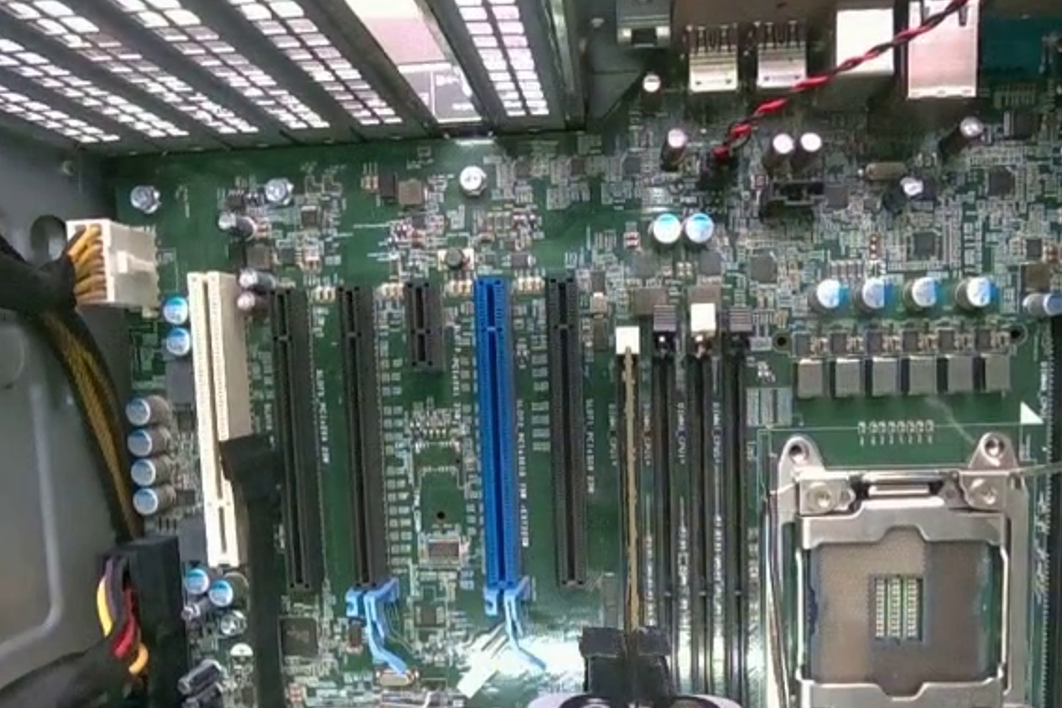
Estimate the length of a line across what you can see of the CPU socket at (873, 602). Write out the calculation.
True span ≈ 7.5 cm
Edges: (772, 604), (1029, 599)
Apparent span = √((1029 - 772)² + (604 - 599)²) = 257 px
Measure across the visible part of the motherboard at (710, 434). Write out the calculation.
True span ≈ 26.8 cm
Edges: (147, 448), (1048, 427)
Apparent span = √((1048 - 147)² + (448 - 427)²) = 901 px
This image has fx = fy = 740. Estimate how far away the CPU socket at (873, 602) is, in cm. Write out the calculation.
Depth = focal length × true span / apparent span = 740 × 7.5 / 257 = 21.6 cm
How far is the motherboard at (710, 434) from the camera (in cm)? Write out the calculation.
Depth = focal length × true span / apparent span = 740 × 26.8 / 901 = 22.0 cm
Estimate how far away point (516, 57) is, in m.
0.163
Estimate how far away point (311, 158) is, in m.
0.219
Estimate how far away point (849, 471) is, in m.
0.215
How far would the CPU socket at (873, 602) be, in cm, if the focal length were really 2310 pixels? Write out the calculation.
Depth = focal length × true span / apparent span = 2310 × 7.5 / 257 = 67.4 cm
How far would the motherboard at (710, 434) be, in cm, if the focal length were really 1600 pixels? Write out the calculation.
Depth = focal length × true span / apparent span = 1600 × 26.8 / 901 = 47.6 cm
